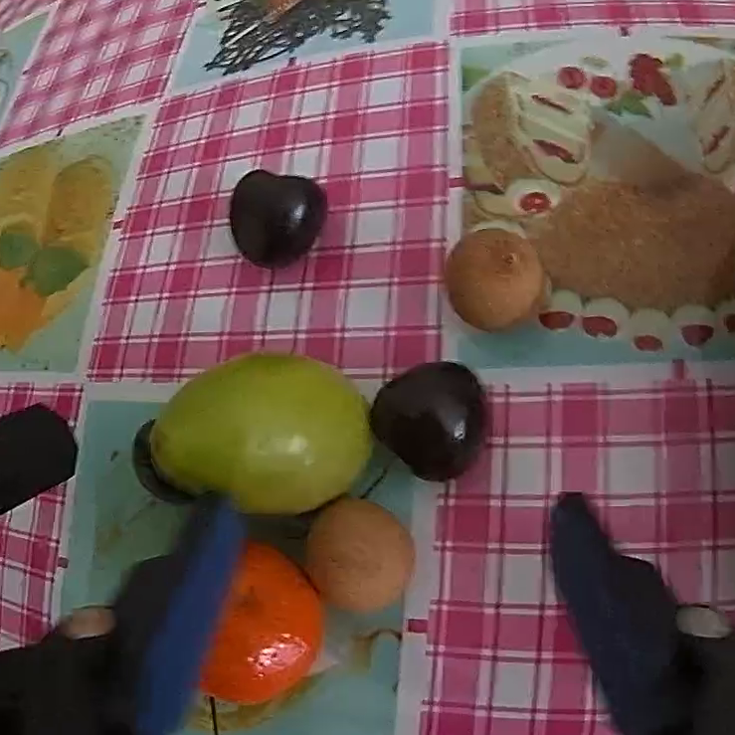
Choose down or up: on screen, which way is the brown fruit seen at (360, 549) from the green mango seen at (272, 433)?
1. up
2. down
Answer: 2
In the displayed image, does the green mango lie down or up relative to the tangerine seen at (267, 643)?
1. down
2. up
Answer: 2
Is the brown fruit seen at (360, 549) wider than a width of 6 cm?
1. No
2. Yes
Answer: 1
